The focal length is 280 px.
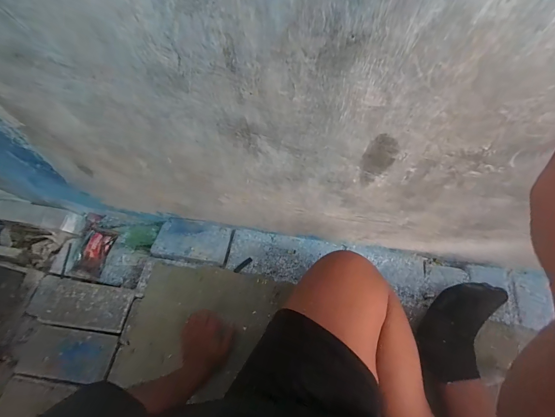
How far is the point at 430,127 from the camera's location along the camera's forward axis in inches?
14.69

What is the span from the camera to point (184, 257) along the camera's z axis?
2.608 feet

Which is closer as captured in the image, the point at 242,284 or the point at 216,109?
the point at 216,109

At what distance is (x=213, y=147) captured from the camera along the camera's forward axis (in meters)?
0.51

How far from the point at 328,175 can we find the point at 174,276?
50.4 cm

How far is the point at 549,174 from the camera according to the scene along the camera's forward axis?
15.9 cm

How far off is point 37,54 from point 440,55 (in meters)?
0.51

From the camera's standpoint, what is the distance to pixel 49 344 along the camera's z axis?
0.71 m

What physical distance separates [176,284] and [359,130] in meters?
0.61

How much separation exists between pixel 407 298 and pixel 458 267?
17.5 centimetres

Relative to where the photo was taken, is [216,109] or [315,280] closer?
[216,109]

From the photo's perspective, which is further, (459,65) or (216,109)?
(216,109)

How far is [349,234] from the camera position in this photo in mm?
751

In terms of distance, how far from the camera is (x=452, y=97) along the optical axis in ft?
1.08

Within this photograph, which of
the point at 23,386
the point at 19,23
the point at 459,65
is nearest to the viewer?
the point at 459,65

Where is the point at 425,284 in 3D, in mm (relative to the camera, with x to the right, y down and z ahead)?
(393, 200, 740)

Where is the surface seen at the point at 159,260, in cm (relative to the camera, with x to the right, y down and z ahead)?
(-31.7, 14.0, 78.6)

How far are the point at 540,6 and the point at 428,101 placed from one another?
124mm

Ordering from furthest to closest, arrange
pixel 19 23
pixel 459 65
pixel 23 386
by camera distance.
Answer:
pixel 23 386 > pixel 19 23 > pixel 459 65

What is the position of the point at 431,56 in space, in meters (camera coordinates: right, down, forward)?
(0.164, -0.162, 0.291)

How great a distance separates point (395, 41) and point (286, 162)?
0.27 meters

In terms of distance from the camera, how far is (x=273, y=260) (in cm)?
78.8

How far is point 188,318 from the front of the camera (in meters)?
0.69
